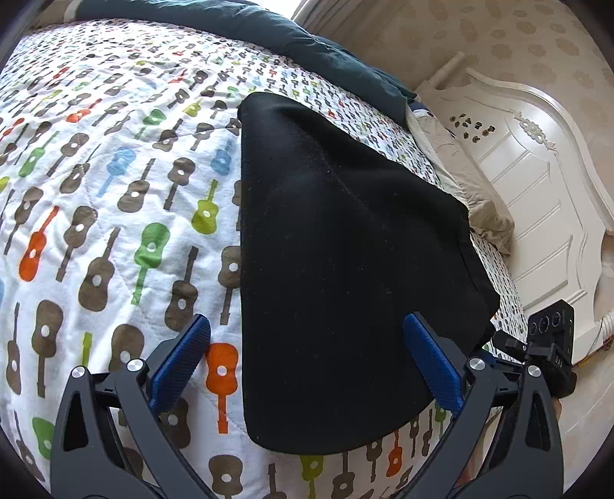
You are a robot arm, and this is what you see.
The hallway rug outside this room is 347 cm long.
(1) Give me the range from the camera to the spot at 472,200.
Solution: approx. 47.5 cm
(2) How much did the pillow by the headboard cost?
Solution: Can't tell from the photo
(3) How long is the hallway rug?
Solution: 347 cm
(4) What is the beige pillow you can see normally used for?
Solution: Resting your head on
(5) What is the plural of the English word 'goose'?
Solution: Geese
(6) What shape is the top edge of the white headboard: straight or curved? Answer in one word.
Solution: Curved
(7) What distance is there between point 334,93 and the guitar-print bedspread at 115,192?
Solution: approx. 55.4 cm
